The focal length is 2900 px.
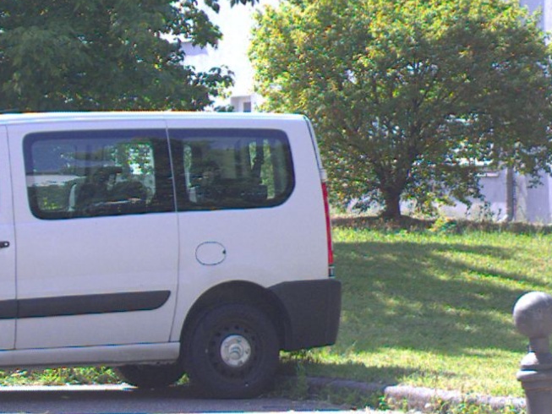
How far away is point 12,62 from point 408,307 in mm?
6152

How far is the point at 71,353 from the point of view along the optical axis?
19.0 meters

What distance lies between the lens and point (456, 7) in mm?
34905

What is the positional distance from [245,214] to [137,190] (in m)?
0.75

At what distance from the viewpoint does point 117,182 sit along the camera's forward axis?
821 inches

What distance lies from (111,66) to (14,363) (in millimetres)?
8404

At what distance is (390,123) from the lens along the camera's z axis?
3420cm

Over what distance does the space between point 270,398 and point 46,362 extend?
1613 mm

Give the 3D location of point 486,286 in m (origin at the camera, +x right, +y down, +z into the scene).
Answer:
(1.91, 0.73, 26.37)

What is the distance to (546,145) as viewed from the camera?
3600 cm

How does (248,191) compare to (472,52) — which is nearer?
(248,191)

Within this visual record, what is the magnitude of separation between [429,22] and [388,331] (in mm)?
11417

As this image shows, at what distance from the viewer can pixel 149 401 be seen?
1931cm

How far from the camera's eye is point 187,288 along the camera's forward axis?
19.2 metres

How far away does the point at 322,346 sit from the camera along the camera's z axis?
19615 mm

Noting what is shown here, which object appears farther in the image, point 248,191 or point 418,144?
point 418,144

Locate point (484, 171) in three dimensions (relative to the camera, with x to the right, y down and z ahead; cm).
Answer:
(256, -44, 3549)

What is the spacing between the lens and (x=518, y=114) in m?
34.4

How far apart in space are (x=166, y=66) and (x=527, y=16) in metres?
9.40

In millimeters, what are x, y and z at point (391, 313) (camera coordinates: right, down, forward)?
(976, 897, 24444)
